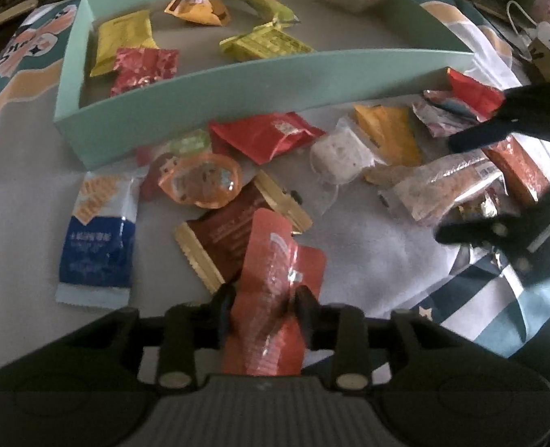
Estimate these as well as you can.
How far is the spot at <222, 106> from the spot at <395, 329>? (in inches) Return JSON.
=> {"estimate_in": 7}
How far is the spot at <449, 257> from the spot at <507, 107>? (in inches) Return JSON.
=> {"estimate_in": 5}
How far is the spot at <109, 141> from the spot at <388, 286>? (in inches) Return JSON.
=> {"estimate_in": 8}
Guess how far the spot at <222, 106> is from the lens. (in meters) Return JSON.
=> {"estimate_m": 0.20}
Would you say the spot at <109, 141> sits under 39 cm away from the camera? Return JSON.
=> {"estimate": true}
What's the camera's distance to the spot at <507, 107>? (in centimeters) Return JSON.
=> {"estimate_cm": 17}
